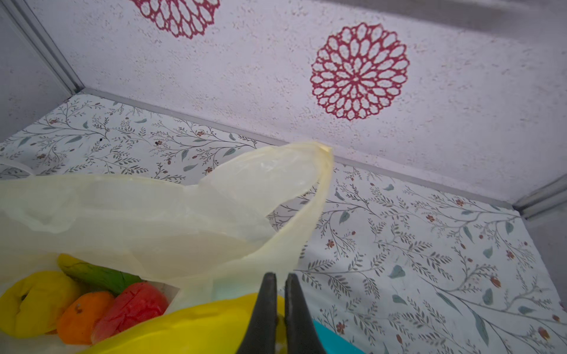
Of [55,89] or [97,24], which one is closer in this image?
[97,24]

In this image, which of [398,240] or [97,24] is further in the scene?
[97,24]

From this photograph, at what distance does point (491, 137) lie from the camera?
383mm

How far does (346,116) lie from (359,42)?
0.137 meters

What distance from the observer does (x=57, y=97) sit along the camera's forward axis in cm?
53.8

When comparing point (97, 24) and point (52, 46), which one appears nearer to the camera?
point (97, 24)

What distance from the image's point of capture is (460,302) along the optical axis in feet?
1.056

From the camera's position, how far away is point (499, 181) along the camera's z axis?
443 mm

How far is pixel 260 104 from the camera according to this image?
46.9 cm

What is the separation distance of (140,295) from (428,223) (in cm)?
49.5

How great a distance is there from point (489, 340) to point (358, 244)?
0.215 meters

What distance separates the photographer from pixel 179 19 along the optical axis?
1.239 ft

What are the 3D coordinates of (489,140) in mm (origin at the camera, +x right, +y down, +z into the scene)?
(409, -57, 388)

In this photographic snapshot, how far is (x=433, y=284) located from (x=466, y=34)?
37.0 centimetres

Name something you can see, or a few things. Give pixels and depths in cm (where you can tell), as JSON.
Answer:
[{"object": "orange fruit", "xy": [81, 316], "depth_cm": 23.8}, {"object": "lemon", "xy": [33, 297]}, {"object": "bag", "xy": [154, 220]}, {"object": "banana", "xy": [199, 331]}, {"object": "red ball", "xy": [131, 306], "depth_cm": 22.8}]

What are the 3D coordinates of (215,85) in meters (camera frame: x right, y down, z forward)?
(-0.155, -0.189, 0.463)

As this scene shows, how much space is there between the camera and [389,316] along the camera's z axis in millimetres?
302

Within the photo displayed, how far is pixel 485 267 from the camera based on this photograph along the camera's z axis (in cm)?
35.8
